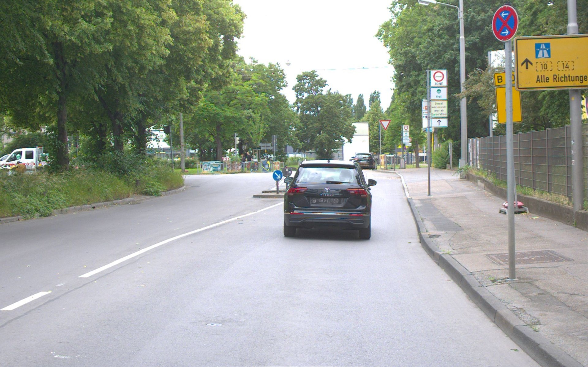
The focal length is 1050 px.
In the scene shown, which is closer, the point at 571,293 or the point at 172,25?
the point at 571,293

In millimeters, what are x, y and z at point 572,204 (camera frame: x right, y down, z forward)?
(5836, 512, 21868)

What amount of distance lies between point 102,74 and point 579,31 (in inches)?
744

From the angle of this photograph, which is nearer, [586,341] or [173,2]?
[586,341]

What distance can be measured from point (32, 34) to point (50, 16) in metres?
2.97

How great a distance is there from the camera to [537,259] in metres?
14.6

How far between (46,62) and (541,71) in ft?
67.3

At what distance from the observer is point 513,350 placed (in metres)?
8.84

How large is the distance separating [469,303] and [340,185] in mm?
8916

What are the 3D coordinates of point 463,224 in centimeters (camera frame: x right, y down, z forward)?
(386, 100, 2357)

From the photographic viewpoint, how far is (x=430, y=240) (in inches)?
854

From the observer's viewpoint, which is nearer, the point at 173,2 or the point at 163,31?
the point at 163,31

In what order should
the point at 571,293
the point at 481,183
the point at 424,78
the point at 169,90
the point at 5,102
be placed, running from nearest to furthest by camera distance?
1. the point at 571,293
2. the point at 5,102
3. the point at 481,183
4. the point at 169,90
5. the point at 424,78

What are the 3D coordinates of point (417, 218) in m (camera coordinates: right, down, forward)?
(3.45, 1.05, 28.82)

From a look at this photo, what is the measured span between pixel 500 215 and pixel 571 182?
4453 mm

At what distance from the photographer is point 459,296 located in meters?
12.5

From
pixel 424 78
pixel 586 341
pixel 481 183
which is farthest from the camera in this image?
pixel 424 78

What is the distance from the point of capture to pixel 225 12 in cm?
4567

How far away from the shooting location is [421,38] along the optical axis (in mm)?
79125

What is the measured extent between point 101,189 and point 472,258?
21001mm

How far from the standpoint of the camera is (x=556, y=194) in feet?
83.0

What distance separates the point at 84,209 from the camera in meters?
31.4

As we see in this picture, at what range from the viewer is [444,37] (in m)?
63.6
